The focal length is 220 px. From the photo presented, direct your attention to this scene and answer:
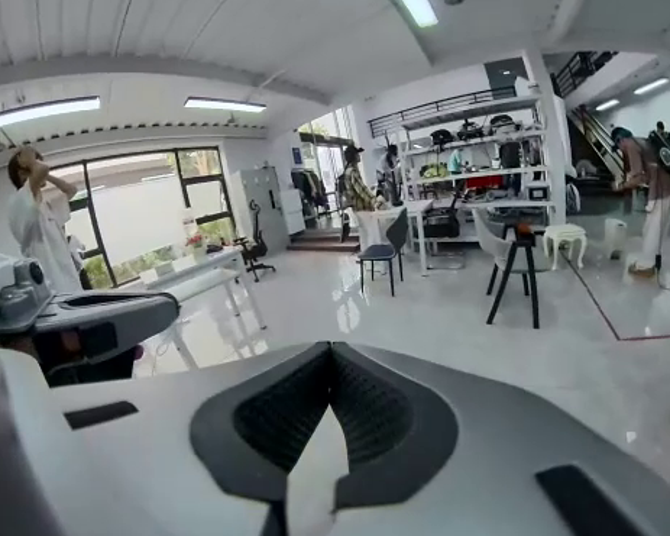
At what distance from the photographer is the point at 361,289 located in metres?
2.448

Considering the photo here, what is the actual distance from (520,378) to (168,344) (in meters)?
2.875

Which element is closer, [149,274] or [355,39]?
[149,274]

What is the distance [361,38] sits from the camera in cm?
175.4

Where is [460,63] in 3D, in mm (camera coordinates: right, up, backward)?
(1854, 2877, -2065)

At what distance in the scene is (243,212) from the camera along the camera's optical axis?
4.176m

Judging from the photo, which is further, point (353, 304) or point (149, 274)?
point (353, 304)

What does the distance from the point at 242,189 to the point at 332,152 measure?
2.736 metres

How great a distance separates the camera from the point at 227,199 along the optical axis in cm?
437.9

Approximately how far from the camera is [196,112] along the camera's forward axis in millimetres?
2730

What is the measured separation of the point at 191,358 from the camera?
152.8 centimetres

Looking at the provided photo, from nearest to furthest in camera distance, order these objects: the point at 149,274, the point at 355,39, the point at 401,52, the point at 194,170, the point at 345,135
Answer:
the point at 149,274, the point at 355,39, the point at 401,52, the point at 194,170, the point at 345,135

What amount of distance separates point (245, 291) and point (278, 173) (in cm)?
337.7

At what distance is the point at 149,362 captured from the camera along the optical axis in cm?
163.5

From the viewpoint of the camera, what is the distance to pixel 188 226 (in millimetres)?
3391

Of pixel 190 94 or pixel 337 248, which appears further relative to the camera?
pixel 337 248

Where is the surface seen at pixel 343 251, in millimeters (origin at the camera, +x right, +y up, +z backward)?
(155, 297, -3911)

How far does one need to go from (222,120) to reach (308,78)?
201.5cm

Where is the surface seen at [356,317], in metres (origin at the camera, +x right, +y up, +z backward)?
(0.191, -0.444, -1.932)

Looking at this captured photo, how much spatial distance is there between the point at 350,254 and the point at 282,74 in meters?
2.996

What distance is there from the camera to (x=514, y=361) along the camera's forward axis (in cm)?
106.8

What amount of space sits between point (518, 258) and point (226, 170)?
4972 mm

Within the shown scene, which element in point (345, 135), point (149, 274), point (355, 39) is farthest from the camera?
point (345, 135)
